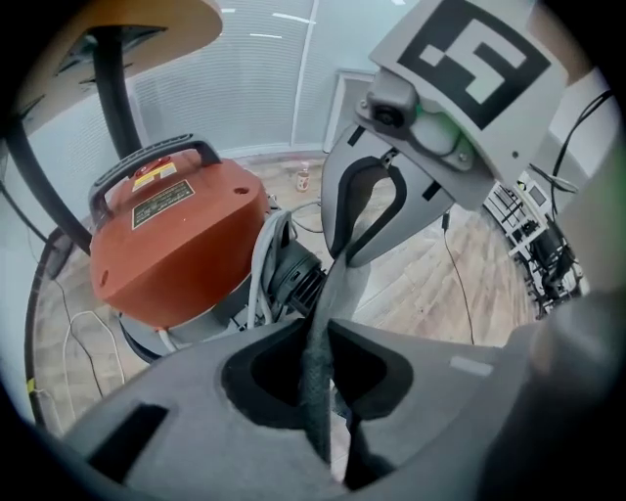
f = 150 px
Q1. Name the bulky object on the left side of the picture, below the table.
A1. An orange vacuum cleaner

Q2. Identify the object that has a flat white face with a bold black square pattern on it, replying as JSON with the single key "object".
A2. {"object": "fiducial marker"}

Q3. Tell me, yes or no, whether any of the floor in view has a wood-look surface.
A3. Yes, it does.

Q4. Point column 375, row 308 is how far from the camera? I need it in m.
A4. I'd say 0.524 m.

